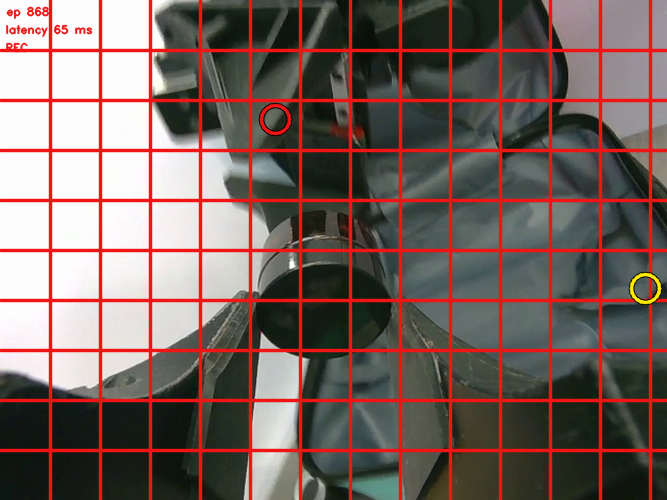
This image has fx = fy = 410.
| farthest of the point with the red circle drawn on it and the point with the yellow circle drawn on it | point with the yellow circle drawn on it |
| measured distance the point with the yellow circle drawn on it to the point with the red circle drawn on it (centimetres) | 38 |
